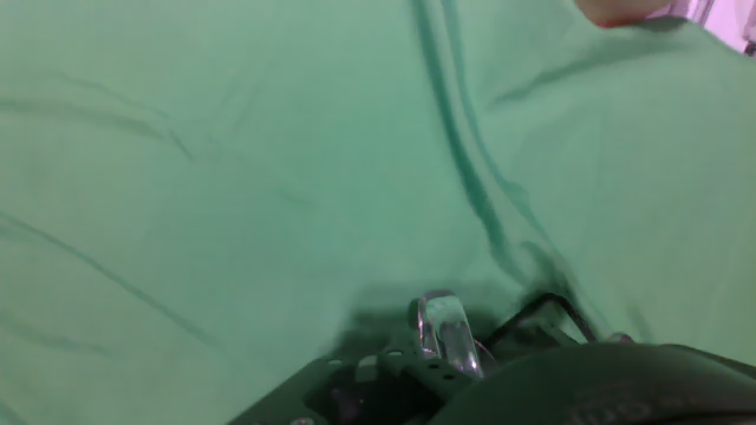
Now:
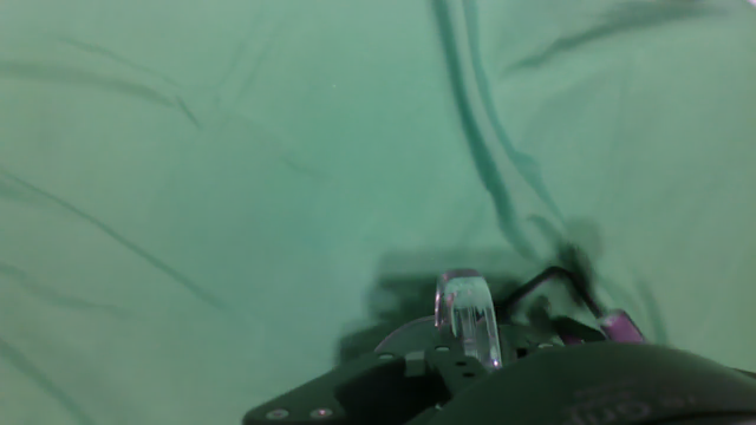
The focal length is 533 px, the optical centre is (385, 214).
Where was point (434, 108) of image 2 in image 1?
[424, 138]
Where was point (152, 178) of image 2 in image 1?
[143, 211]
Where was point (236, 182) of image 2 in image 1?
[228, 214]
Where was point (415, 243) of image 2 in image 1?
[408, 273]
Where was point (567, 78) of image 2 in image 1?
[552, 109]
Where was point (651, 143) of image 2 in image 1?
[635, 171]
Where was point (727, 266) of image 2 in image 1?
[714, 290]
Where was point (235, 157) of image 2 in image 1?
[227, 189]
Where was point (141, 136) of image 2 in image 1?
[132, 169]
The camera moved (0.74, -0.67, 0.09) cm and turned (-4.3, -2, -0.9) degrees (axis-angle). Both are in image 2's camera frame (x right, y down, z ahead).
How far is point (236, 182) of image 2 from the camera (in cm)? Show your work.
Same point in image 1: (228, 214)
Lens distortion: small
With the camera's turn undone = (228, 214) rotated by (4.3, 2, 0.9) degrees = (248, 172)
Disparity in x = 248 - 236 = 12 px
Pixels from centre = 248 - 385 = -137 px
Depth = (focal length × move right - pixels from centre × move ahead) / disparity = (533 × 0.74 - (-137) × 0.09) / 12 = (394.42 - (-12.33)) / 12 = 406.75 / 12 = 33.9 cm
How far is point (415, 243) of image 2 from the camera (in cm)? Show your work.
Same point in image 1: (408, 273)
Lens distortion: small
With the camera's turn undone = (408, 273) rotated by (4.3, 2, 0.9) degrees = (426, 233)
Disparity in x = 426 - 415 = 11 px
Pixels from centre = 426 - 385 = 41 px
Depth = (focal length × move right - pixels from centre × move ahead) / disparity = (533 × 0.74 - 41 × 0.09) / 11 = (394.42 - 3.69) / 11 = 390.73 / 11 = 35.5 cm
